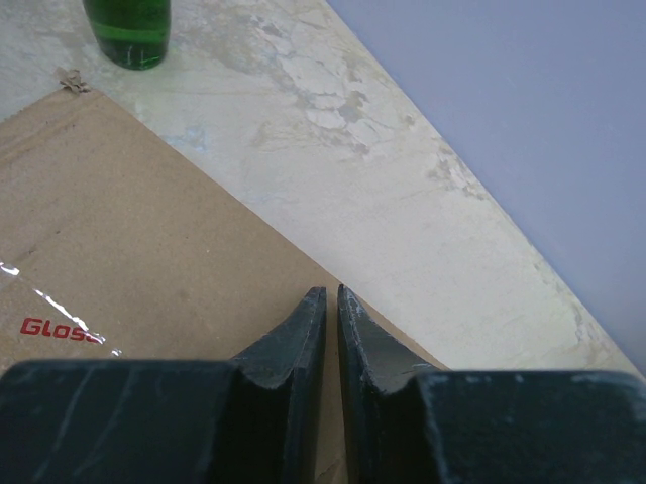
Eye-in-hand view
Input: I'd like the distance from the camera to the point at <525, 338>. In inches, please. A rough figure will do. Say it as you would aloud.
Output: Sixteen inches.
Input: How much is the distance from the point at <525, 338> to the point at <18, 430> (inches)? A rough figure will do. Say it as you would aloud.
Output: Eighteen inches.
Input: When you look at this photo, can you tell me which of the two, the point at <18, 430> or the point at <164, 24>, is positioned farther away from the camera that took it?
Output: The point at <164, 24>.
